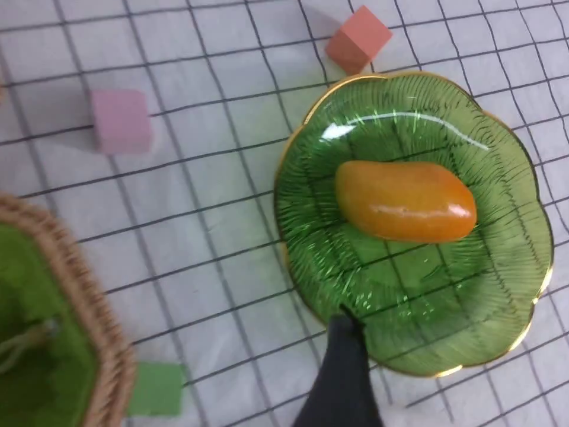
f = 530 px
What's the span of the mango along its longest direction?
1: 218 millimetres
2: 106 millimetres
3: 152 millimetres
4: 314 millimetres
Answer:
2
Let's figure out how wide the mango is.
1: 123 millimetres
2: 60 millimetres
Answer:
2
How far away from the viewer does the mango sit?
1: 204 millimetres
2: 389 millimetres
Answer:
2
